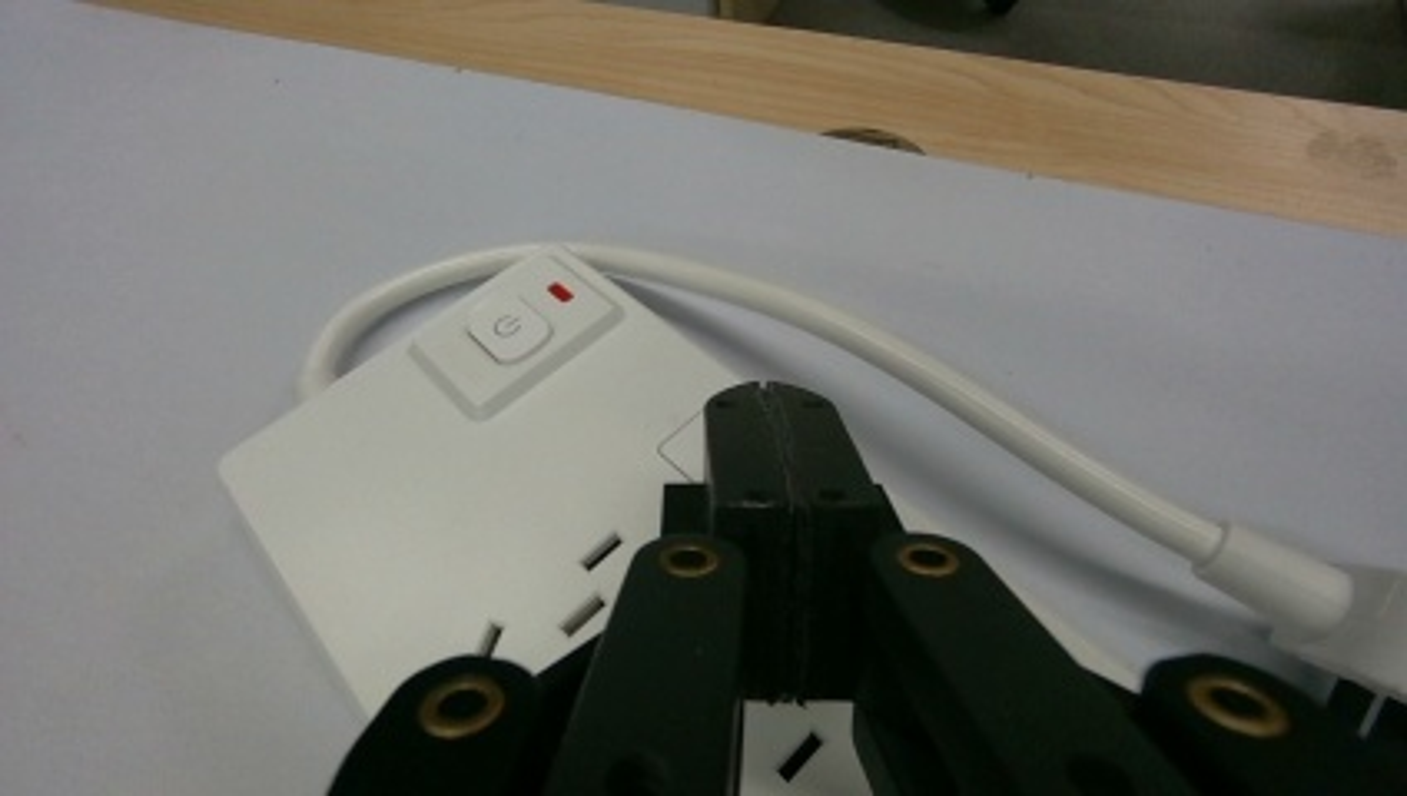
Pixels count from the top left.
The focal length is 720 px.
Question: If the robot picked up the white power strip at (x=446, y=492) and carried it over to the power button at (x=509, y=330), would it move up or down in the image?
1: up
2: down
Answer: 1

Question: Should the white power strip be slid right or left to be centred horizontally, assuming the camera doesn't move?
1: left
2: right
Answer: 2

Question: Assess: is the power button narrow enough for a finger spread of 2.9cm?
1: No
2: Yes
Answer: 2

